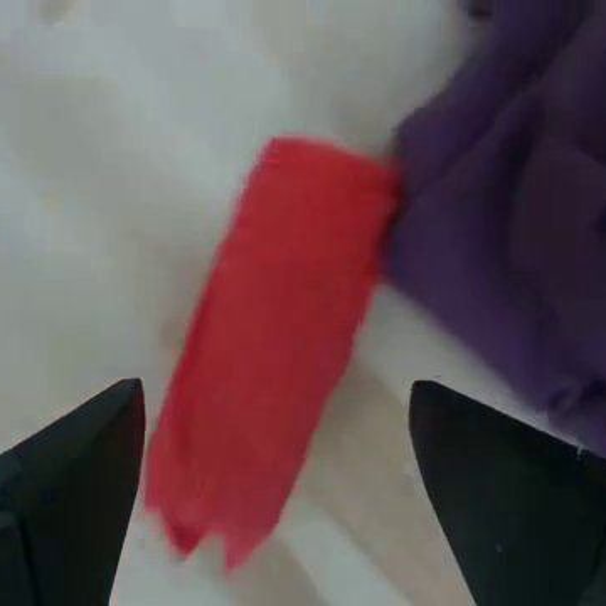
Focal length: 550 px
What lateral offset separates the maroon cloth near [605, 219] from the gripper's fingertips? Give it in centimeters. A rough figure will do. 7 centimeters right.
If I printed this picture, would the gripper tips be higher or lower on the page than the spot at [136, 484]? Higher.
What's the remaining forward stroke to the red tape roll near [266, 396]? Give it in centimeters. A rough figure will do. 5 centimeters forward.
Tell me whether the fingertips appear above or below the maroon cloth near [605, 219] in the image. Below.
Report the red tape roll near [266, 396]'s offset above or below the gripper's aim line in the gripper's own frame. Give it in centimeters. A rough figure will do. 3 centimeters down.
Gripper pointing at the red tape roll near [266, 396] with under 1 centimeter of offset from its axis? nope
